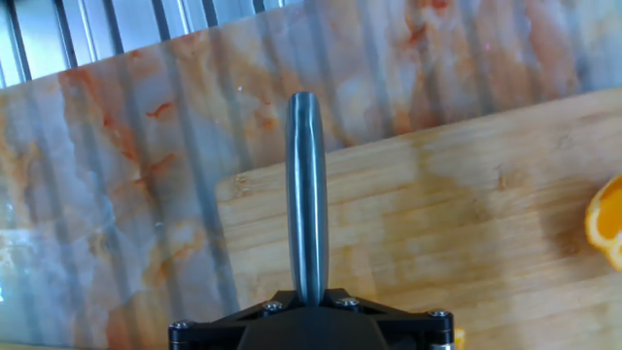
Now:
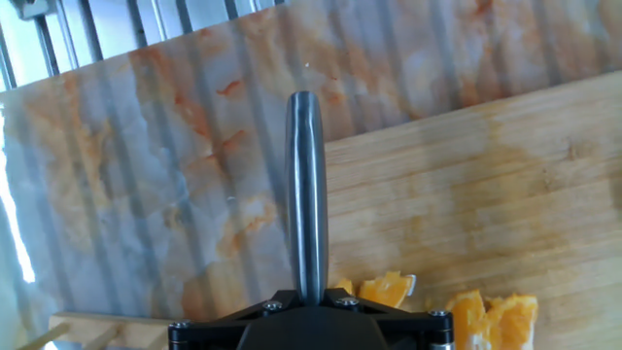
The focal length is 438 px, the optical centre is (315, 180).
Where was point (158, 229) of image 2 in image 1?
[83, 256]
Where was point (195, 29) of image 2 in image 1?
[127, 50]
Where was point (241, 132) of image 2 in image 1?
[171, 156]
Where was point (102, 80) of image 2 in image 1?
[30, 100]
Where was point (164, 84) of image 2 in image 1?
[93, 105]
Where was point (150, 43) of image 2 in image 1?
[80, 64]
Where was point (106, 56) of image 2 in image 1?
[34, 77]
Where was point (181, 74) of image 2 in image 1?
[110, 95]
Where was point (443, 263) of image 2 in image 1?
[374, 294]
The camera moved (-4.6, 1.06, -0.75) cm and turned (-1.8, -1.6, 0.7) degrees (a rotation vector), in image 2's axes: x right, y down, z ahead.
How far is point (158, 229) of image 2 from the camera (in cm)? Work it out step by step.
Same point in image 1: (83, 256)
Lens distortion: small
Without the rotation = (83, 256) rotated by (1.8, 1.6, -0.7) degrees = (100, 244)
Shift in x = 100 - 158 = -58 px
Pixels from centre = 100 - 315 = -215 px
Depth = (focal length · move right - pixels from centre · move ahead) / shift = (438 · (-4.6) - (-215) · (-0.75)) / (-58) = (-2014.8 - 161.25) / (-58) = -2176.05 / (-58) = 37.5 cm
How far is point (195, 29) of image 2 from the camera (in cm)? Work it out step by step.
Same point in image 1: (127, 50)
Lens distortion: small
Without the rotation = (127, 50) rotated by (1.8, 1.6, -0.7) degrees = (138, 39)
Shift in x = 138 - 195 = -57 px
Pixels from centre = 138 - 315 = -177 px
Depth = (focal length · move right - pixels from centre · move ahead) / shift = (438 · (-4.6) - (-177) · (-0.75)) / (-57) = (-2014.8 - 132.75) / (-57) = -2147.55 / (-57) = 37.7 cm
